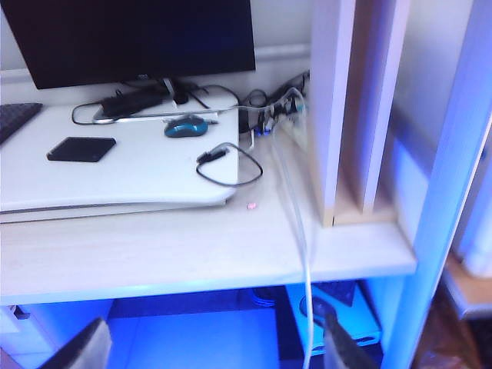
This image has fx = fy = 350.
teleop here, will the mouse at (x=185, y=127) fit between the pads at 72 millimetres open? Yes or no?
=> yes
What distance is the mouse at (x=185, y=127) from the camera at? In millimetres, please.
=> 750 millimetres
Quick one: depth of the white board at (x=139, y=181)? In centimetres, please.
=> 63.5 centimetres
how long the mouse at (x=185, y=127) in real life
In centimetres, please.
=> 8.9 centimetres
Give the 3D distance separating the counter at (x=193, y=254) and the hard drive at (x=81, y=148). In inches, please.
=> 15.0 inches
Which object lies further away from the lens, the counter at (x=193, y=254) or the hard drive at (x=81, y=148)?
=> the hard drive
